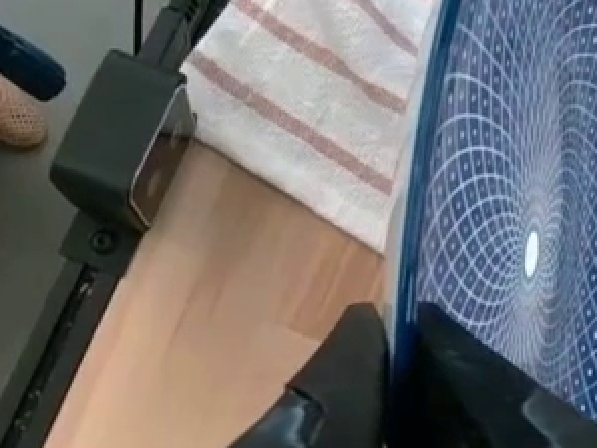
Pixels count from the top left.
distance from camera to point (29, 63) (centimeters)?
72.2 cm.

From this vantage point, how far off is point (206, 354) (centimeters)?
23.8 cm.

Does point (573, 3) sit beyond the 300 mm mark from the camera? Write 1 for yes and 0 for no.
0

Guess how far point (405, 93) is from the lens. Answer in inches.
10.3 in.

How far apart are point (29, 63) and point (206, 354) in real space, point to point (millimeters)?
591 mm.

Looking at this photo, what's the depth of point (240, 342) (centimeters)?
24.0 cm.

